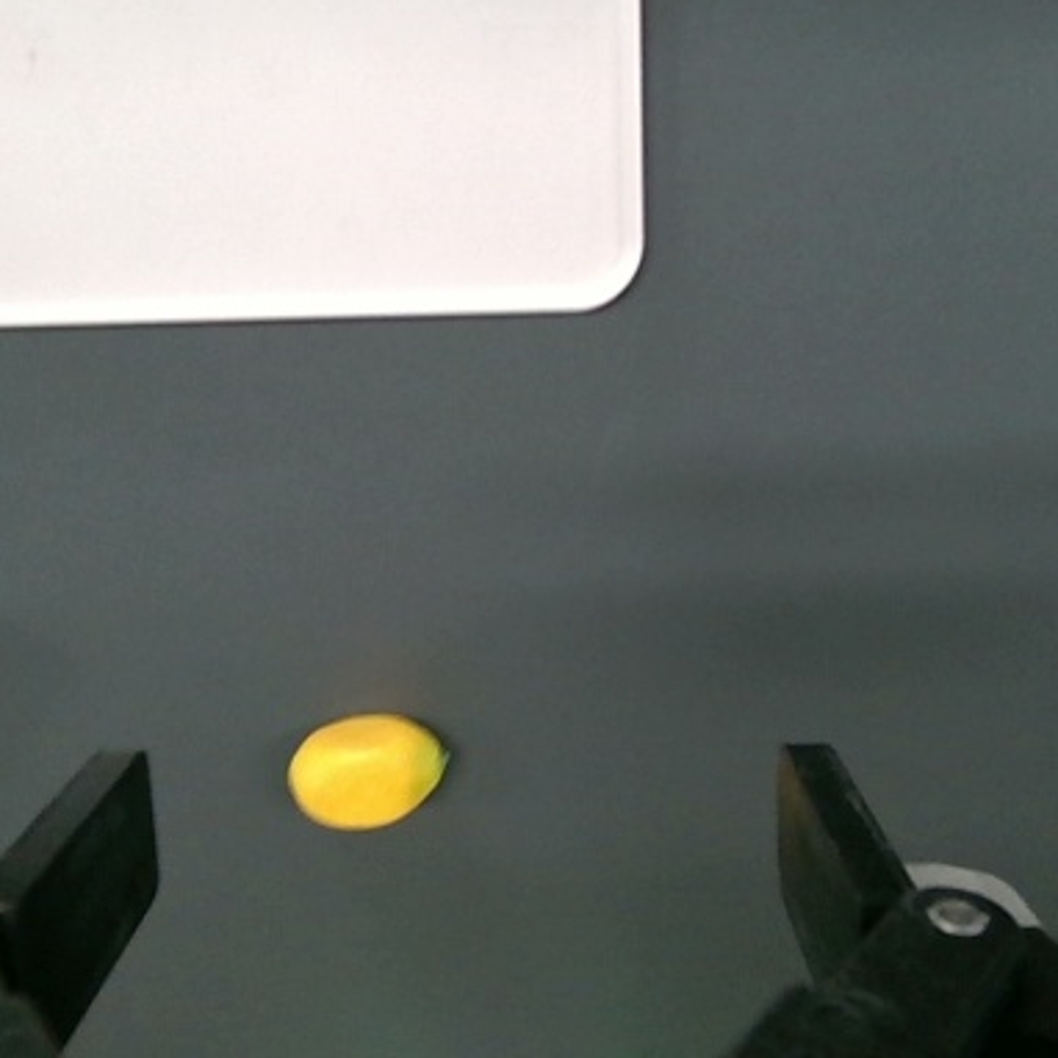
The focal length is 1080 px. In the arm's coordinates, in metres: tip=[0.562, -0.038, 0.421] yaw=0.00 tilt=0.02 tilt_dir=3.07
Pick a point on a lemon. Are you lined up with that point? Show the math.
Lemon: at (366, 768)
Spot straight below the gripper: (523, 377)
Error right in the picture ~ -0.087 m
Error up in the picture ~ -0.206 m
Picture right, in the arm's axes = (cos(yaw), sin(yaw)) = (cos(0.00), sin(0.00)) = (1.000, 0.000)
Picture up, in the arm's axes = (-sin(yaw), cos(yaw)) = (0.000, 1.000)
Move = error right * picture right + error up * picture up = -0.087 * (1.000, 0.000) + (-0.206) * (0.000, 1.000) = (-0.087, -0.206) m
Target = tip + move = (0.562, -0.038) + (-0.087, -0.206) = (0.475, -0.244) m
Length of the move = sqrt((-0.087)**2 + (-0.206)**2) = 0.224 m
Lined up (within 0.02 m)? 0.224 >= 0.02, so no
